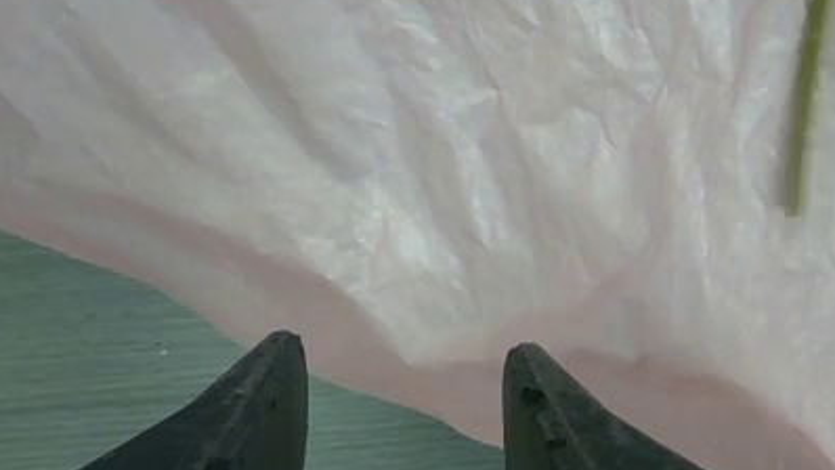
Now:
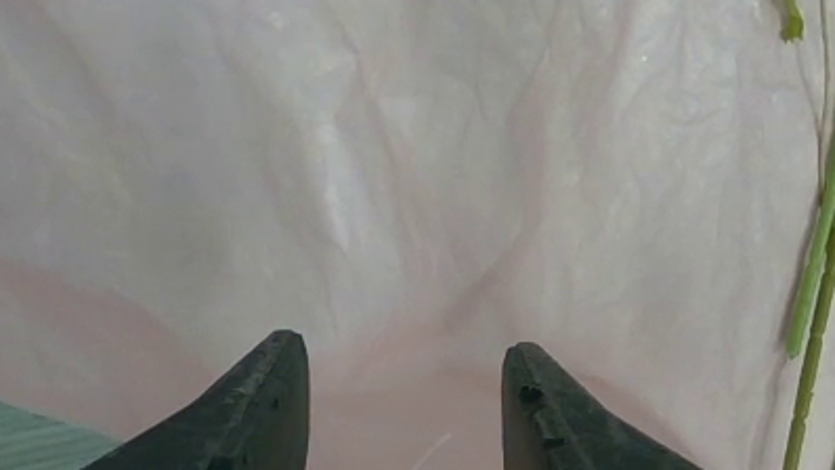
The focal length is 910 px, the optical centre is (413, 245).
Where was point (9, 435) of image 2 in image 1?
hidden
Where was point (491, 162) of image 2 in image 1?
[620, 179]
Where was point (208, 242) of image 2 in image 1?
[378, 234]
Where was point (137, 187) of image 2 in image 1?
[325, 190]
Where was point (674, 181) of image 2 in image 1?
[797, 199]
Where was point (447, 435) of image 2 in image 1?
hidden
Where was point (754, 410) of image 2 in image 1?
out of view
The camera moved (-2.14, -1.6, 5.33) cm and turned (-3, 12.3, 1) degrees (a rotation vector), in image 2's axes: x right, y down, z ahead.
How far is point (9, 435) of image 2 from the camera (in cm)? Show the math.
Match in image 1: hidden, so can't triangulate
Estimated depth: about 25.0 cm
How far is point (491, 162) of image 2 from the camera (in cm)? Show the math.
Match in image 1: (620, 179)
Lens distortion: small
With the camera's turn undone = (620, 179) rotated by (3, -12.3, -1) degrees = (420, 131)
Shift in x = 420 - 491 = -71 px
Pixels from centre = 420 - 413 = 7 px
Depth = (focal length * move right - pixels from centre * move ahead) / shift = (910 * (-2.14) - 7 * 5.33) / (-71) = (-1947.4 - 37.31) / (-71) = -1984.71 / (-71) = 28.0 cm
